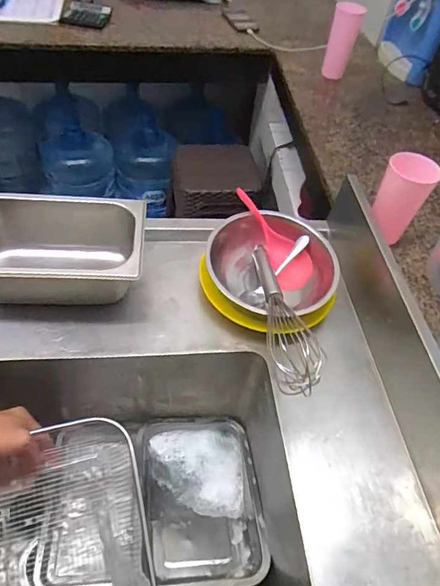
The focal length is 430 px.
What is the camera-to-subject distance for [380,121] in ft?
3.54

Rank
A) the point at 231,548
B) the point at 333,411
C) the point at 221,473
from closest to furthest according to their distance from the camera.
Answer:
the point at 333,411 → the point at 231,548 → the point at 221,473

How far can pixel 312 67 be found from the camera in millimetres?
1254

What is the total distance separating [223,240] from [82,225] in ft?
0.75

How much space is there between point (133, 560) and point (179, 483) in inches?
4.91

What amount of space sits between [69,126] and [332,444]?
1.55 m

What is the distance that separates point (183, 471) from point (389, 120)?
3.177ft

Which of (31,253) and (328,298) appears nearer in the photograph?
(328,298)

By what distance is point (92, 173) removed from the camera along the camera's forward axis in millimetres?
1671

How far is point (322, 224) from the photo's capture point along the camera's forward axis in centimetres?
80.6

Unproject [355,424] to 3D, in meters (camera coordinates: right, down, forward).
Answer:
(0.177, 0.171, 0.562)

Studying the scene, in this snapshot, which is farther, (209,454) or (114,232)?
(209,454)

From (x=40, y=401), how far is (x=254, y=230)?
0.44 m

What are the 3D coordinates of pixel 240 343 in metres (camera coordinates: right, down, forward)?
(0.029, 0.072, 0.624)

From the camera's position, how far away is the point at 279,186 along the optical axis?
127.1cm

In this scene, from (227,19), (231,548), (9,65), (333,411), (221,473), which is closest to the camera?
(333,411)

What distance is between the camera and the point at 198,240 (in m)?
0.75

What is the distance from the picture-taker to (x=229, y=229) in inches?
28.04

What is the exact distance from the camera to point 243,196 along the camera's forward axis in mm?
725

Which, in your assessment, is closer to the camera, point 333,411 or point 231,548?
point 333,411

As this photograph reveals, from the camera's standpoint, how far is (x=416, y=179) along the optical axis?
0.65 m

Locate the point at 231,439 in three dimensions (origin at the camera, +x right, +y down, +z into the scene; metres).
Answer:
(0.022, 0.261, 0.774)

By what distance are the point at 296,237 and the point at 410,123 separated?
63.7 cm
